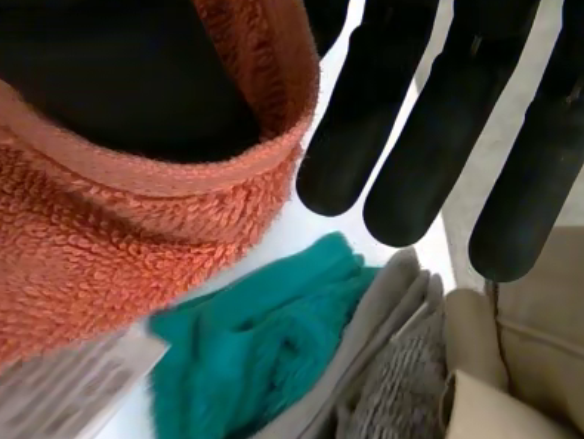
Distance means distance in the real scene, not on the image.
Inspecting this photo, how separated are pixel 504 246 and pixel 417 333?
0.398 ft

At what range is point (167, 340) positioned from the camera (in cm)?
20.6

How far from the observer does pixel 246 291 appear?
0.243m

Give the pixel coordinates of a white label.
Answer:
(51, 408)

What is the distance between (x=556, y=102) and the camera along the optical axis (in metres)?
0.116

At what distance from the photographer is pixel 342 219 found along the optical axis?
366 millimetres

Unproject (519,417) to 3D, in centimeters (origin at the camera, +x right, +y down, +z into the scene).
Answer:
(6.6, 5.8, 16.2)

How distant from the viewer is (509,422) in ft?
0.528

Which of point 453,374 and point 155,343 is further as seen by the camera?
point 155,343

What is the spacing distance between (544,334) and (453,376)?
3.1 cm

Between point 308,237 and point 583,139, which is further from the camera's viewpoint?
point 308,237

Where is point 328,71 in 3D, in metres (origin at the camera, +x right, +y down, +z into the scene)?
(0.025, -0.096, 0.389)

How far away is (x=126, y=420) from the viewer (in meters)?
0.196

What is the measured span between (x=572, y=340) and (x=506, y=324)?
3.1 cm

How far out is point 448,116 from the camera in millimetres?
128

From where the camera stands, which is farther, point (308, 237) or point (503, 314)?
point (308, 237)

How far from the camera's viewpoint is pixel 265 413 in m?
0.196
